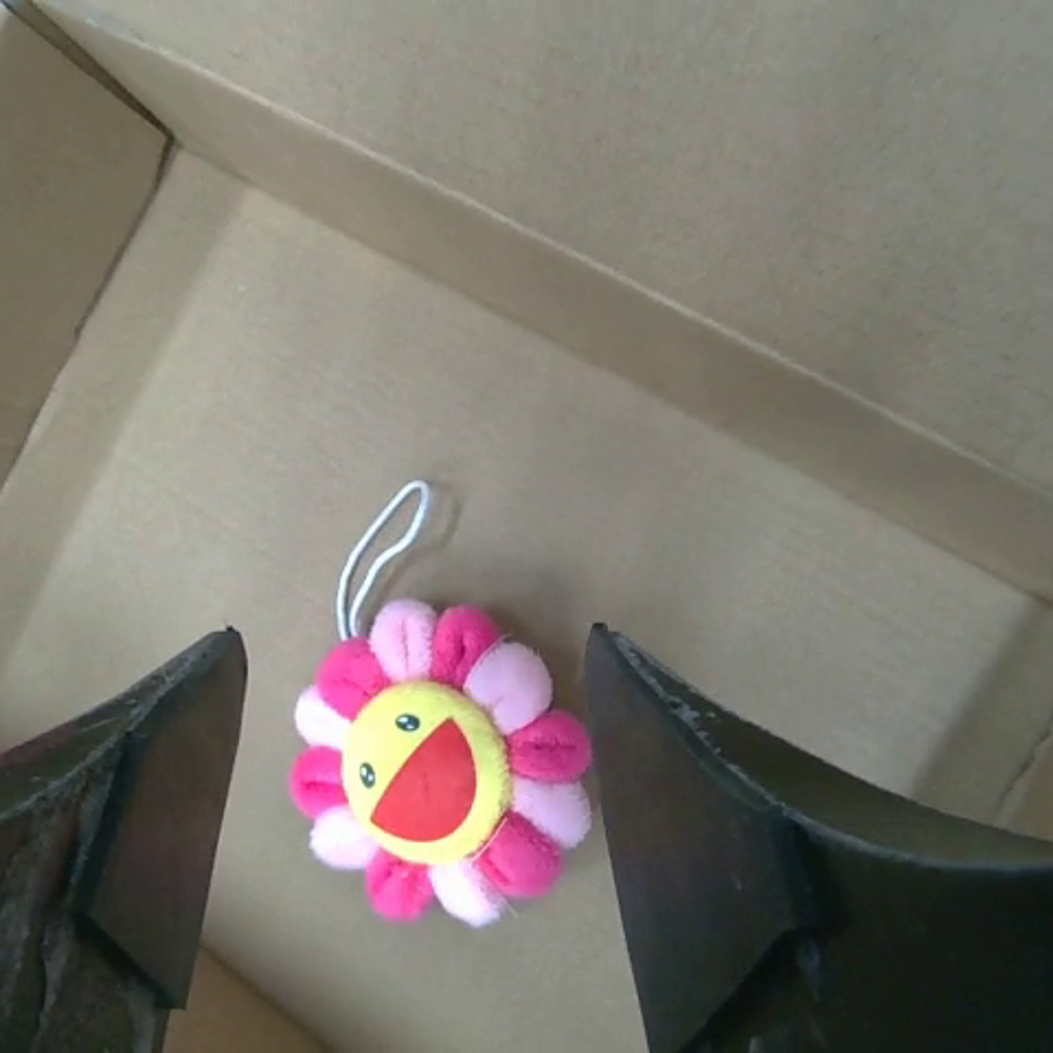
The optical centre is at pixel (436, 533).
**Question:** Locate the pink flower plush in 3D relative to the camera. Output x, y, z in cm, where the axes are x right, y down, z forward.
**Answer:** [0.1, 5.2, 18.5]

